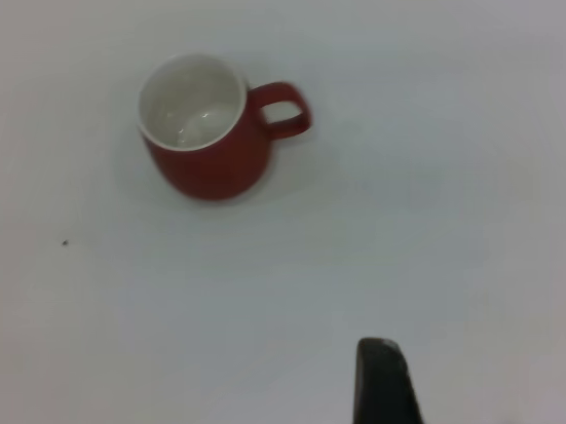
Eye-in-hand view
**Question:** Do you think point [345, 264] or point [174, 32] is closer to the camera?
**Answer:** point [345, 264]

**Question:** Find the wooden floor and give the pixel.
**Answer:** The camera can't see the wooden floor from here.

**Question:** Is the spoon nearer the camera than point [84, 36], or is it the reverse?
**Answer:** I can't answer that: there isn't a spoon in the photo.

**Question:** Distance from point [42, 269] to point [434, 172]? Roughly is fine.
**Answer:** ~31cm

